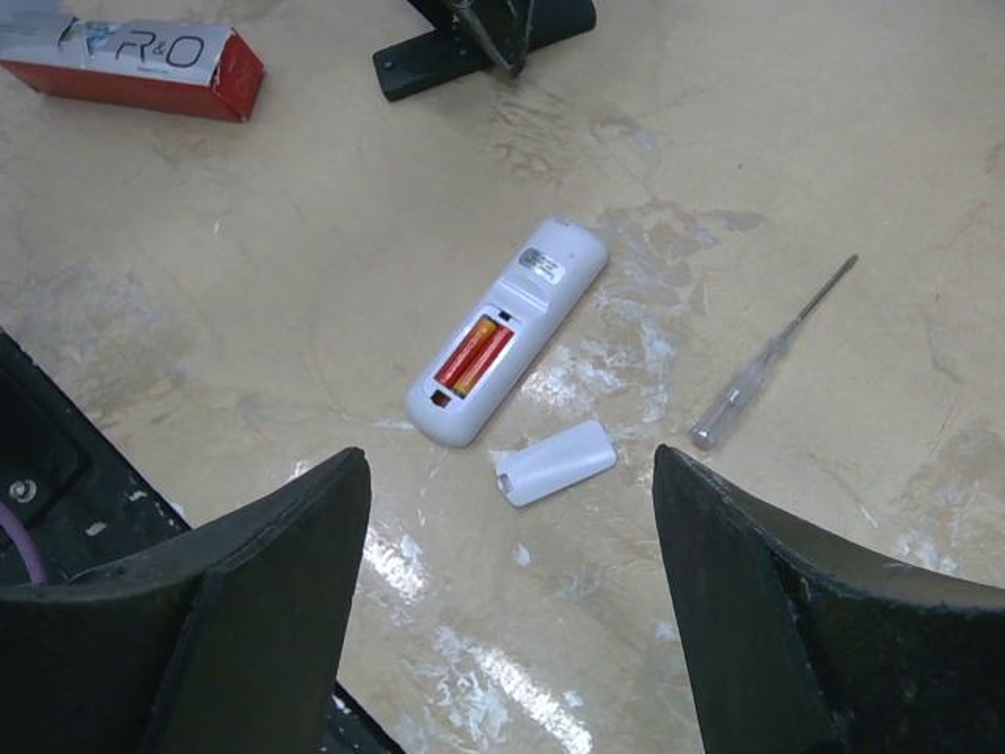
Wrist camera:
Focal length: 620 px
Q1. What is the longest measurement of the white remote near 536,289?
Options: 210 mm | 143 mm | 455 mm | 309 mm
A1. 143 mm

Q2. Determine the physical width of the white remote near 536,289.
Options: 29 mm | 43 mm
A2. 43 mm

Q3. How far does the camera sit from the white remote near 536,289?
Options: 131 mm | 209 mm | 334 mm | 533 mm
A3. 334 mm

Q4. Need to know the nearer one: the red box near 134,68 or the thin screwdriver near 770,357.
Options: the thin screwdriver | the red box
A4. the thin screwdriver

